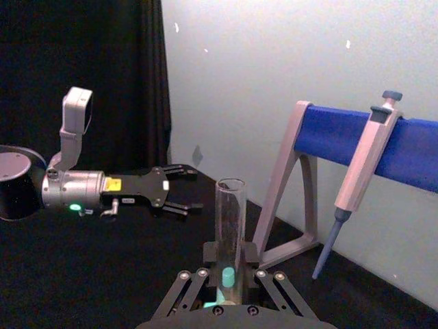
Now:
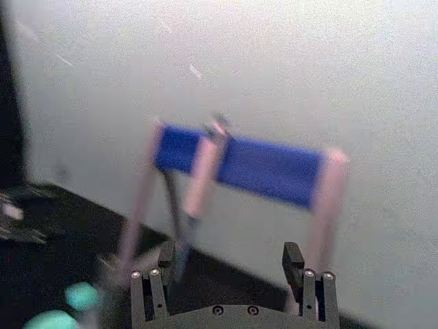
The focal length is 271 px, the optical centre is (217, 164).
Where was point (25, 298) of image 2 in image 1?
[171, 263]
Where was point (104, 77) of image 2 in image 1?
[241, 63]
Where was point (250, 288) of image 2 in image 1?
[407, 310]
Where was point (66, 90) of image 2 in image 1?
[206, 79]
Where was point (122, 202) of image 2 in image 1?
[251, 188]
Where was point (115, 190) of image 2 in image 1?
[245, 175]
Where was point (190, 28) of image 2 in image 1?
out of view
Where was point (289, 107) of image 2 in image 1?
out of view
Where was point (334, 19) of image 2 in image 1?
out of view
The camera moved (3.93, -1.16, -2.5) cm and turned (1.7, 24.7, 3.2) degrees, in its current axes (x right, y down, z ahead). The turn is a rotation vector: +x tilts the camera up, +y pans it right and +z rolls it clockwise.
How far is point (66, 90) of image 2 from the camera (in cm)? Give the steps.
In image 1: (206, 79)
Lens distortion: small
With the camera's turn undone = (206, 79) rotated by (-1.7, -24.7, -3.2) degrees = (74, 82)
Disparity in x = 74 - 66 = 8 px, too small to triangulate
Depth ≈ 74.4 cm
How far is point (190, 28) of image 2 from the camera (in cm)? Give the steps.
In image 1: out of view, so can't triangulate
Depth ≈ 50.3 cm
